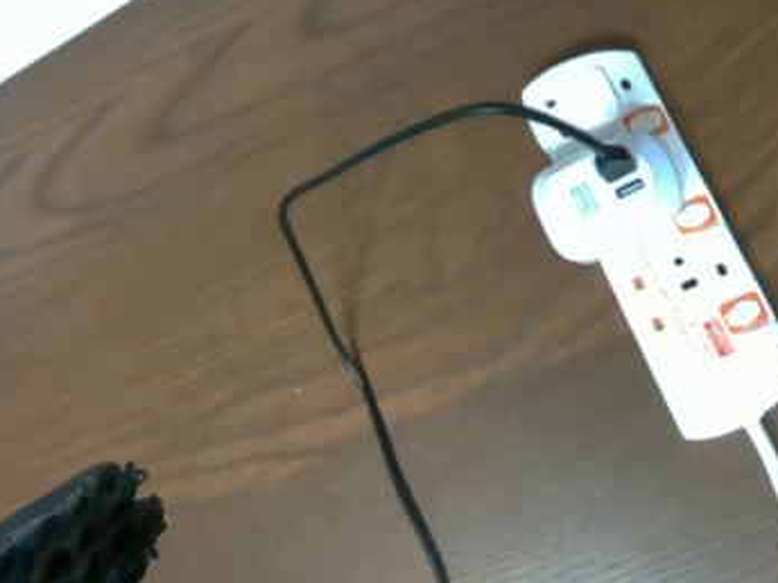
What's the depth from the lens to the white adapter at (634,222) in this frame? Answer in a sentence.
In camera coordinates, the white adapter at (634,222) has a depth of 14 inches.
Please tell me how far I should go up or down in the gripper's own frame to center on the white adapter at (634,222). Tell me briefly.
It's 3 inches down.
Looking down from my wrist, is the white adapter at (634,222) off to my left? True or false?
False.
